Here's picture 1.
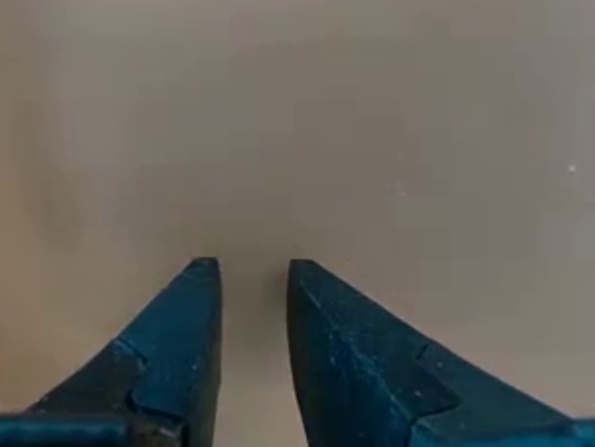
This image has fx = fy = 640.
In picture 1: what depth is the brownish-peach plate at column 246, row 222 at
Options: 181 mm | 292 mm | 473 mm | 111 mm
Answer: 111 mm
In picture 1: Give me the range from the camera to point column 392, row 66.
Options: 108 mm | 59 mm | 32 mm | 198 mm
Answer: 108 mm
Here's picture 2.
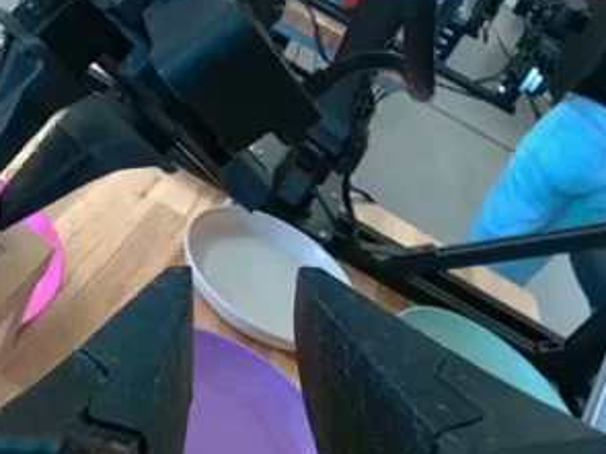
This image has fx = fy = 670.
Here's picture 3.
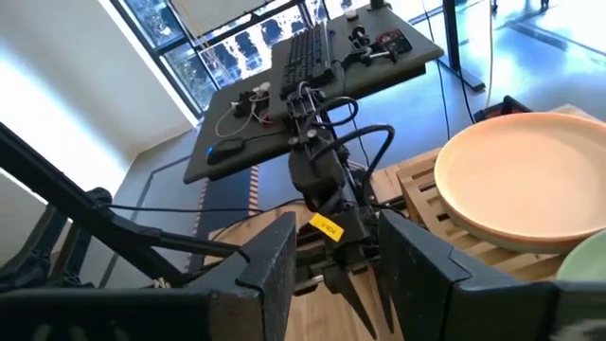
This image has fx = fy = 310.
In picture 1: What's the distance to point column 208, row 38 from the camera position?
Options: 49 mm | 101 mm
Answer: 101 mm
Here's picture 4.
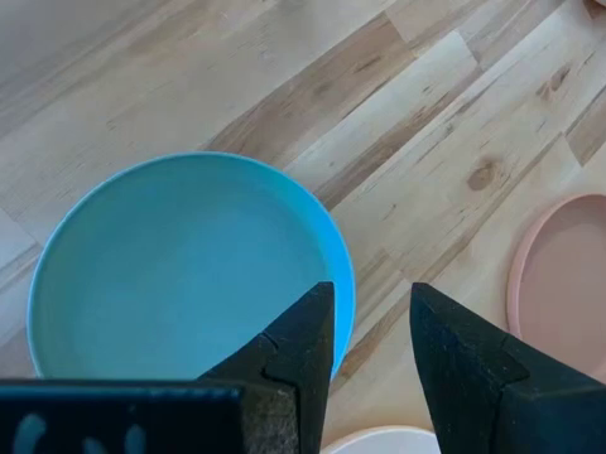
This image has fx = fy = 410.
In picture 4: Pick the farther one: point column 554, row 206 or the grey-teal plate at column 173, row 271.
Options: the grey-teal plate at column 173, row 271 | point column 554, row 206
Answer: point column 554, row 206
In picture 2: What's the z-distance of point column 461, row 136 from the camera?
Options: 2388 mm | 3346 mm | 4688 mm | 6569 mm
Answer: 4688 mm
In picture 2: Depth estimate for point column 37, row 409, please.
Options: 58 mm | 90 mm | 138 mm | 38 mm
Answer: 58 mm
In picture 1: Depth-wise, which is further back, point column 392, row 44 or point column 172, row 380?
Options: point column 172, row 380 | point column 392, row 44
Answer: point column 392, row 44
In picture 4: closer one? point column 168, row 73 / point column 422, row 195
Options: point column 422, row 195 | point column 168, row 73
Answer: point column 168, row 73
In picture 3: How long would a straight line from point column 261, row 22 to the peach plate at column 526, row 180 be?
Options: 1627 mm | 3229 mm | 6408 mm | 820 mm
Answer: 3229 mm
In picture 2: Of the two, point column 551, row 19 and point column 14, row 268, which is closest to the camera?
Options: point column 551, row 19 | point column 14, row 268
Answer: point column 14, row 268
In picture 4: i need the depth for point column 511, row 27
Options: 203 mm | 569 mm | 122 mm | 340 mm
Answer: 340 mm
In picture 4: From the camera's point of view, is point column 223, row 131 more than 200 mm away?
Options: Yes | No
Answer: Yes
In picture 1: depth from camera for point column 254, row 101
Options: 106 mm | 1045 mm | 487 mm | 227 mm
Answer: 106 mm
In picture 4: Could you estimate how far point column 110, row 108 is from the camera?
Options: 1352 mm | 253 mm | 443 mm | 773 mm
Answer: 253 mm
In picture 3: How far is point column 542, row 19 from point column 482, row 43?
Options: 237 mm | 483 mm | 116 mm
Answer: 483 mm
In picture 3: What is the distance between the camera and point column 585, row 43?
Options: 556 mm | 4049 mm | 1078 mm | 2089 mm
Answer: 2089 mm
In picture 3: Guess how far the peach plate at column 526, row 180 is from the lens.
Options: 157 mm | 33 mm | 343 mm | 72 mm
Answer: 343 mm
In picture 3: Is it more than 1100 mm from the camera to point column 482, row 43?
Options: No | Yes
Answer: Yes
